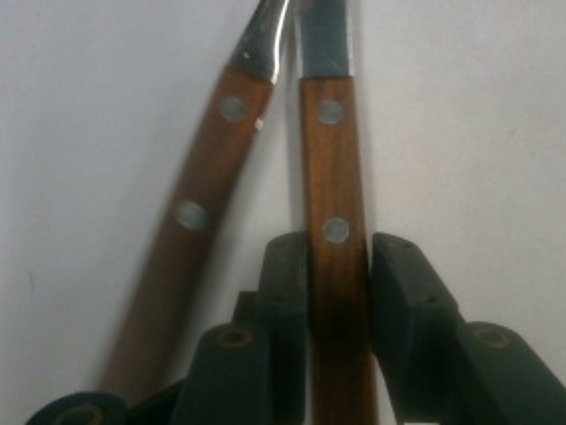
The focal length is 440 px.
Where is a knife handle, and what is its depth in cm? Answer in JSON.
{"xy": [140, 362], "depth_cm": 9.6}
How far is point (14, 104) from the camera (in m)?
0.108
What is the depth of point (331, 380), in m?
0.085
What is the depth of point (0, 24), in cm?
10.9
